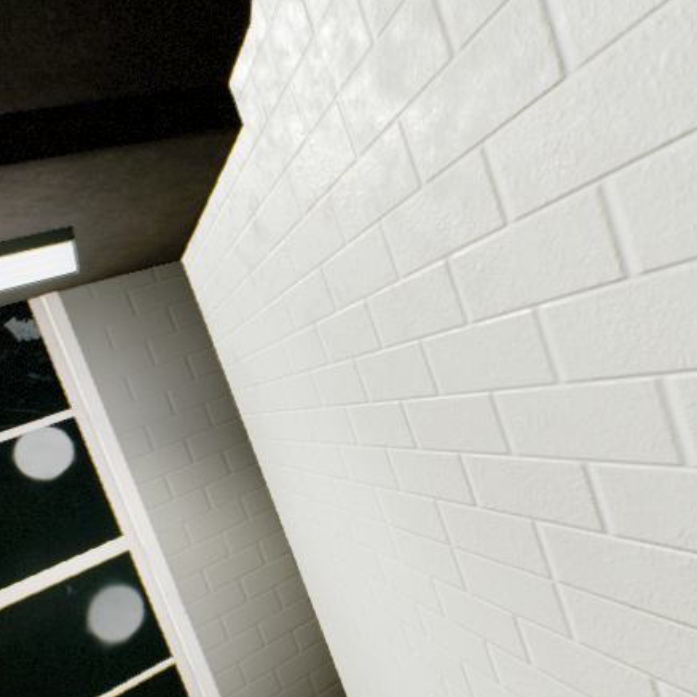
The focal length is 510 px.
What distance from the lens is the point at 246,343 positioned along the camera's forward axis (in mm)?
2753

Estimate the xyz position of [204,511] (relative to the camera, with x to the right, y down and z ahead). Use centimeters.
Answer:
(-94, 107, 316)

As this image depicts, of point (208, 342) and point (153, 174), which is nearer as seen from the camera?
point (153, 174)

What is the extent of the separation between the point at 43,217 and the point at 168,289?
1.30 metres

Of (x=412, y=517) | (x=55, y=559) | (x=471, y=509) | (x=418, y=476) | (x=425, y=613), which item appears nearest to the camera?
(x=471, y=509)

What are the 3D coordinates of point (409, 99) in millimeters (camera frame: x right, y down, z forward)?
(126, -536, 1197)

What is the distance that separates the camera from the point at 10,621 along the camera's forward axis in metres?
2.74

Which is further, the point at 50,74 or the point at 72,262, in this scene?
the point at 72,262

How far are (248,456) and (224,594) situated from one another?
90cm

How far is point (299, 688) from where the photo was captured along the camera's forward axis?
325 centimetres

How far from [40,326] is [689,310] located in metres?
3.29

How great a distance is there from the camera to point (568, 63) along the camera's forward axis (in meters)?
0.88

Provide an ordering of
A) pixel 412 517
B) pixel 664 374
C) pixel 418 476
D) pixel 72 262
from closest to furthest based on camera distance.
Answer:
pixel 664 374, pixel 418 476, pixel 412 517, pixel 72 262

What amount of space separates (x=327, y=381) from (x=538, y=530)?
99cm

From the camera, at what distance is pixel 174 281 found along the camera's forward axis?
10.8 feet

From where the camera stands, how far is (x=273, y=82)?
1665 mm

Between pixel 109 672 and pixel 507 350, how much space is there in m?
3.27

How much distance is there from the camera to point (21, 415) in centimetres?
294

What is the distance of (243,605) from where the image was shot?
3.17m

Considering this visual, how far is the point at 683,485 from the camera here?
2.99 feet

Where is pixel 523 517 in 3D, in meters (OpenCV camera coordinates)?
(0.43, 0.43, 1.28)

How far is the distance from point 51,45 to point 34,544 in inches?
107

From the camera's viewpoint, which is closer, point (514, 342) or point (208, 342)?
point (514, 342)
